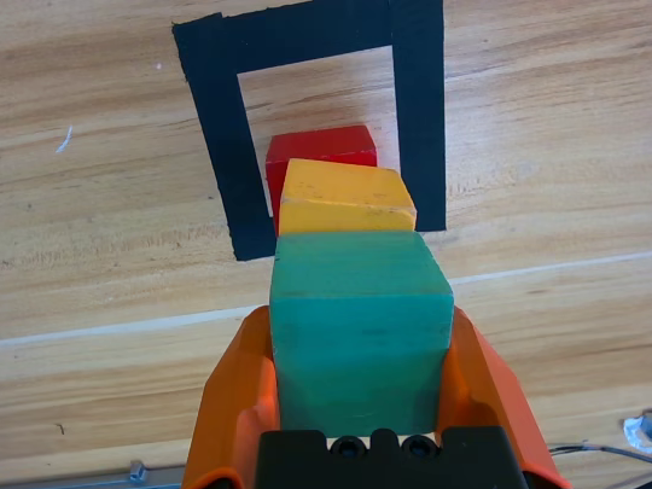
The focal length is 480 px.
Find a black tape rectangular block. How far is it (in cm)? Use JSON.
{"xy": [420, 109], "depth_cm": 19.7}
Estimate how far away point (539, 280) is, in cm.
24.1
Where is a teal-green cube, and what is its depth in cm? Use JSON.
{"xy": [360, 339], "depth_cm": 11.1}
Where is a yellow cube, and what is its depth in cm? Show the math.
Location: (347, 199)
Edge pixels: (282, 196), (409, 193)
Apparent size = sqrt((409 - 282)^2 + (196 - 193)^2) = 127 px
True size: about 3.9 cm
Depth = focal length * true size / apparent size = 480 * 3.9 / 127 = 14.7 cm
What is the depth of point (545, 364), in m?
0.270
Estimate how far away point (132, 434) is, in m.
0.297
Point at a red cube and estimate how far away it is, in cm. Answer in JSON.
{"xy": [321, 145], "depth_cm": 18.1}
